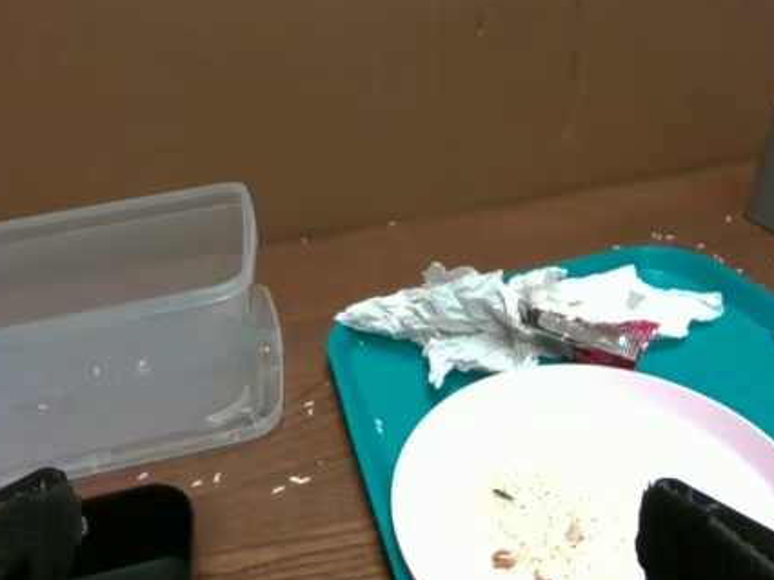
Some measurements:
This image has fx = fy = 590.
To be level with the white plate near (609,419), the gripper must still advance 0.187 m.
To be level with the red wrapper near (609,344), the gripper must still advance 0.223 m.
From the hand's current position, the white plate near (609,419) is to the right.
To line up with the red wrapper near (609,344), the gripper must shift right.
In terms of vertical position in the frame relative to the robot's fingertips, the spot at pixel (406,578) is further down.
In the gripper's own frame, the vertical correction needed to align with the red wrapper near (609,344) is 0.105 m down.
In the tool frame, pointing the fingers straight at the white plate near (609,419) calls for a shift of 0.136 m to the right and 0.131 m down.
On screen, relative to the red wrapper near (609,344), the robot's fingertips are lower.
